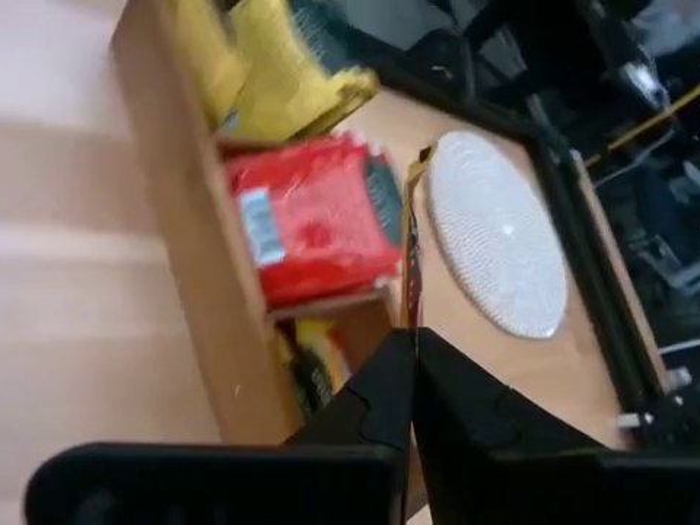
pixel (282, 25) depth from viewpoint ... 8.4 inches.
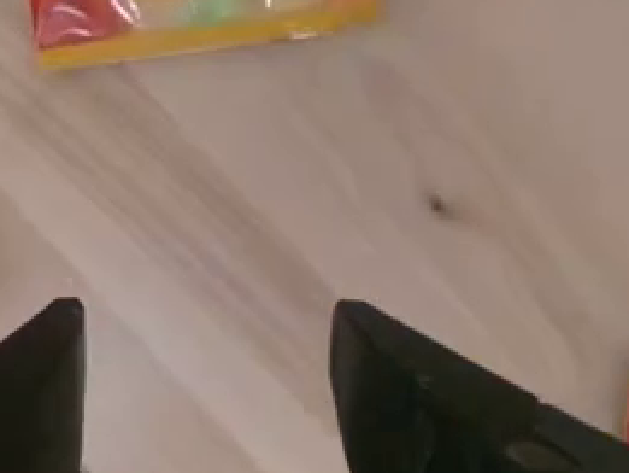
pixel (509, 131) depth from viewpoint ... 6.1 inches.
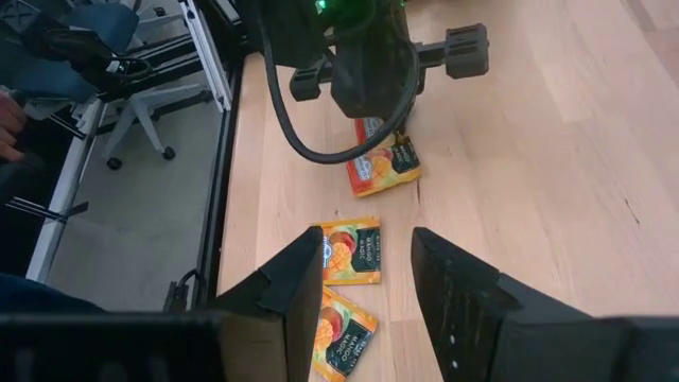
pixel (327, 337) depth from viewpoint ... 12.2 inches.
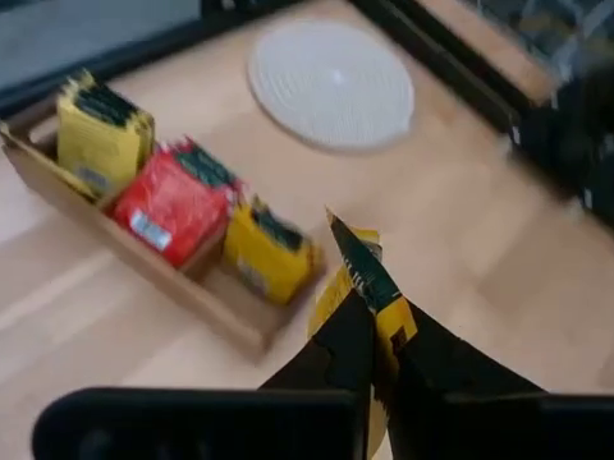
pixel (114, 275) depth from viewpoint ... 12.6 inches.
